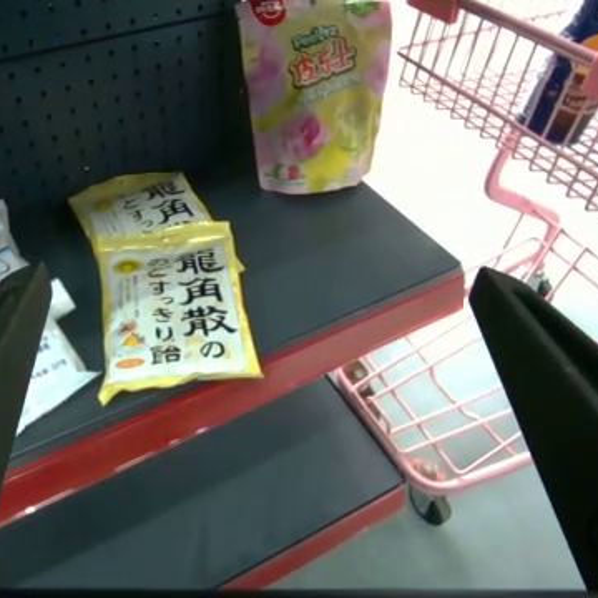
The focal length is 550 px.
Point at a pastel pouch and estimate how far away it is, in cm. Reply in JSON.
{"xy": [314, 40], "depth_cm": 55.0}
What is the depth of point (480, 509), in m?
0.890
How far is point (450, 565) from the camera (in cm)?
83.2
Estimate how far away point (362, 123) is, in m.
0.596
